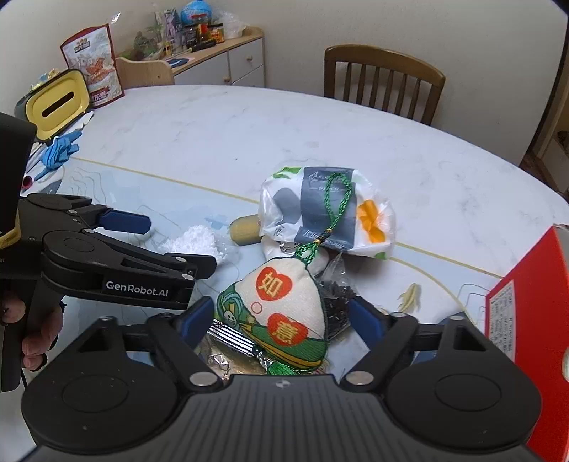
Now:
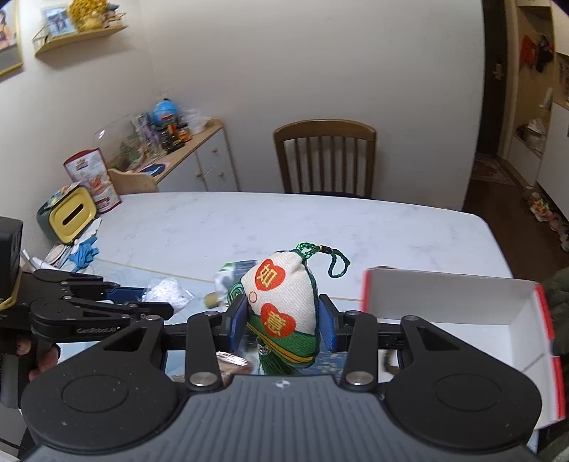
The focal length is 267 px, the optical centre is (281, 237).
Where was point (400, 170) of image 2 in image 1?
[454, 130]
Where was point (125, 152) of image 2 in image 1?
[140, 44]
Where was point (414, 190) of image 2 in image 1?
hidden
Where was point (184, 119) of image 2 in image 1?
[219, 21]
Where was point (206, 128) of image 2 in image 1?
[243, 35]
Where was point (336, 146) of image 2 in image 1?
[394, 85]
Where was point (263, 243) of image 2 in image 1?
[331, 155]
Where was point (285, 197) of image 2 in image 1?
[355, 108]
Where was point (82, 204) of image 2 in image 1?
[72, 93]
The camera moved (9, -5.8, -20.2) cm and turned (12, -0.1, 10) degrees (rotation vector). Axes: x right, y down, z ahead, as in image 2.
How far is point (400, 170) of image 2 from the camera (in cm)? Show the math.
In image 1: (454, 130)
Lens distortion: too large to triangulate
Depth by eye ~ 120.6 cm
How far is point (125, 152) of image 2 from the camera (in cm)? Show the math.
In image 1: (140, 44)
Lens distortion: too large to triangulate
Depth by eye ~ 92.5 cm
